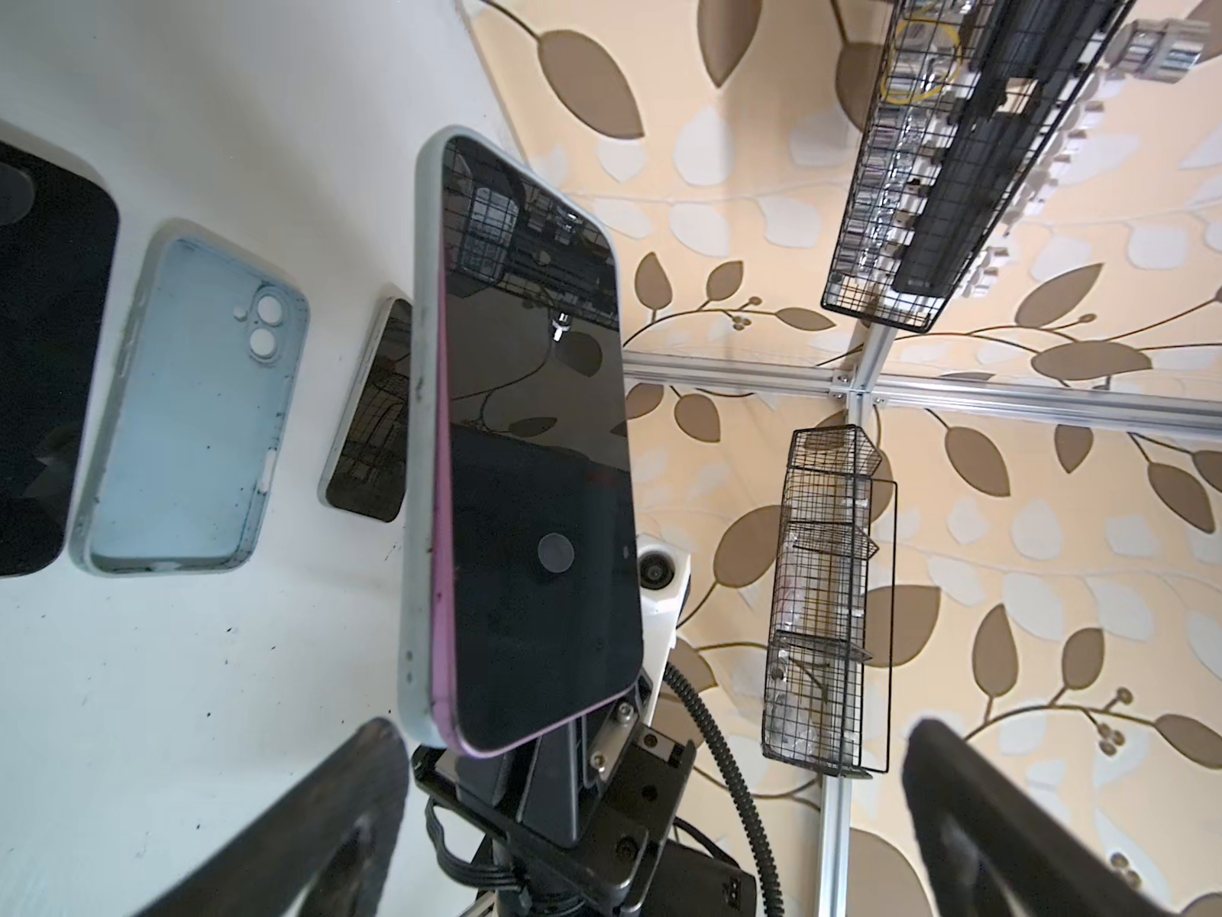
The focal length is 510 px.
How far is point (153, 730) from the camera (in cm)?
25.3
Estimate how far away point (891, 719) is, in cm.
65.1
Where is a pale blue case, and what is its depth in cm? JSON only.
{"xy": [172, 504], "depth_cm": 24.9}
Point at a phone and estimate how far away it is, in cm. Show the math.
Position in the image: (524, 632)
Opposite edges: (519, 744), (536, 178)
Apparent span = √((536 - 519)² + (744 - 178)²) = 566 px
True span ≈ 14.4 cm
Depth = focal length · true span / apparent span = 510 · 14.4 / 566 = 13.0 cm
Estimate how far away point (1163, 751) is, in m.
0.60
